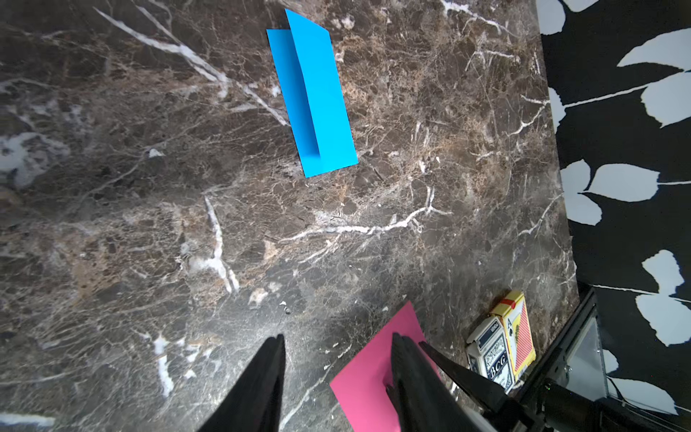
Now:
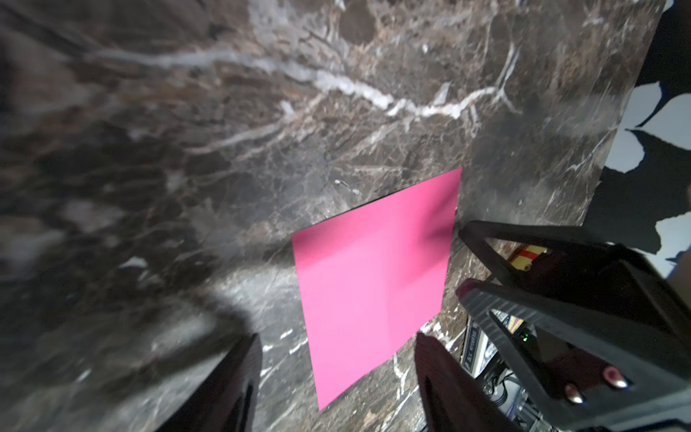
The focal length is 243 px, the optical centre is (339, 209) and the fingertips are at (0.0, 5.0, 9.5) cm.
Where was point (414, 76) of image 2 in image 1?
[377, 216]
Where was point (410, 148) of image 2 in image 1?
[382, 245]
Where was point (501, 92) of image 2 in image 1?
[430, 208]
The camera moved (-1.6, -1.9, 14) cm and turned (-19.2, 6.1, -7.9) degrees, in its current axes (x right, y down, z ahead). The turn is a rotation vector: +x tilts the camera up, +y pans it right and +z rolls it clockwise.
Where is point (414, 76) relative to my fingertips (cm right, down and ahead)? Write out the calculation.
Match in image 1: (377, 216)
Lens distortion: small, but non-square pixels can throw off triangulation
Estimated depth ≈ 10.8 cm
Right of the camera ≈ 3.4 cm
Down from the camera ≈ -5.6 cm
From the fingertips = (right, down, depth) - fingertips = (3.4, -5.6, 10.8) - (0.0, 5.0, 9.5) = (3.4, -10.6, 1.3) cm
Would closing now pinch that exact spot? no
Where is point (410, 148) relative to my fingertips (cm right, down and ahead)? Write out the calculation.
Match in image 1: (382, 245)
Lens distortion: small
Corrected for the turn = (382, 245) rotated by (19.2, -6.1, 7.9) degrees = (356, 167)
Disparity in x = 356 - 410 = -54 px
Pixels from centre = 356 - 339 = 17 px
Depth = (focal length · move right - pixels from centre · move ahead) / disparity = (243 · (-1.6) - 17 · 14) / (-54) = (-388.8 - 238) / (-54) = -626.8 / (-54) = 11.6 cm
Right of the camera ≈ 3.4 cm
Down from the camera ≈ -2.7 cm
From the fingertips = (right, down, depth) - fingertips = (3.4, -2.7, 11.6) - (0.0, 5.0, 9.5) = (3.4, -7.7, 2.1) cm
Would closing now pinch that exact spot? no
